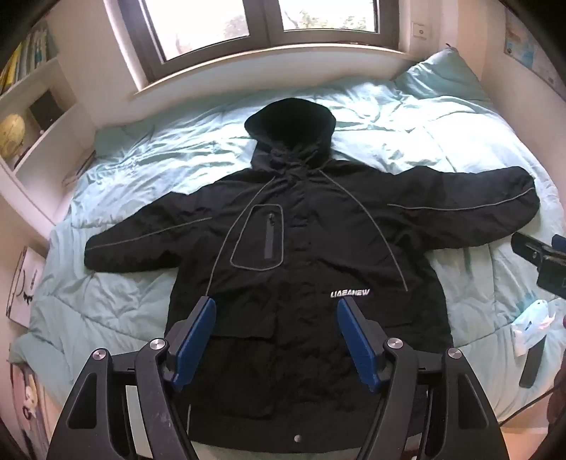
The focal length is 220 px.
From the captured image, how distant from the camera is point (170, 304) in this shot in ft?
1.299

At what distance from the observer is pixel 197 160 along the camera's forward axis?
63.2 centimetres

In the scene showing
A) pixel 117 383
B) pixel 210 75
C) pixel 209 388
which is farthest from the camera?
pixel 210 75

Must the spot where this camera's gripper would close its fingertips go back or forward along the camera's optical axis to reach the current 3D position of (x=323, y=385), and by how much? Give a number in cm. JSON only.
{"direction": "forward", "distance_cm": 16.0}

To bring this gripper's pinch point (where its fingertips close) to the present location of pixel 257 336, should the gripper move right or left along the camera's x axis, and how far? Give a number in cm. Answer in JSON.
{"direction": "left", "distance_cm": 3.7}

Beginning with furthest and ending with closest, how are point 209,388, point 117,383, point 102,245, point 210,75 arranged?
point 210,75 > point 102,245 > point 209,388 > point 117,383

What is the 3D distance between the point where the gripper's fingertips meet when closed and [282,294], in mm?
267

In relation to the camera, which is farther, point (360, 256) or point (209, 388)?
point (360, 256)

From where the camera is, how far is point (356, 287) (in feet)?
1.225

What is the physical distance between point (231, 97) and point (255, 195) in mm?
561

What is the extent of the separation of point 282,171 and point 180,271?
1.126ft

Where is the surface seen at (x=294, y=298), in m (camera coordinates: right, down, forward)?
(0.027, 0.103, 0.384)

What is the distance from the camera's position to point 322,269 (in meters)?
0.404

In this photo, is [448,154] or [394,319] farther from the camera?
[448,154]

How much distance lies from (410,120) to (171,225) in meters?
0.830

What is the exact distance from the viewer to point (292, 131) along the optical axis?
22.71 inches

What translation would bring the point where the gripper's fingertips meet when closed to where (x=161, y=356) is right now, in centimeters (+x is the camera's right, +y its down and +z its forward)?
(-4.6, 1.1, -6.3)

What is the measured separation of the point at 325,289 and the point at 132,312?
0.432 metres

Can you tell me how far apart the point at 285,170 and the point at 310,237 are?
0.203 metres

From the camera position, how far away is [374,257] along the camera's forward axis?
396 mm

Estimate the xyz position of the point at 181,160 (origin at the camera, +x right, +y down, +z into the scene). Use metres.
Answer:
(-0.327, -0.270, 0.645)

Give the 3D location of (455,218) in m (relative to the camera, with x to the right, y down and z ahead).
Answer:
(0.394, -0.049, 0.370)

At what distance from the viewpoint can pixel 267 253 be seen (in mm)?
437

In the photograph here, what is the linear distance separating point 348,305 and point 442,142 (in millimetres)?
675

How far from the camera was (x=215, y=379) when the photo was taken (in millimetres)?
308

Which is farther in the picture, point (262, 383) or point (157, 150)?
point (157, 150)

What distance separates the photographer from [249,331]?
353 millimetres
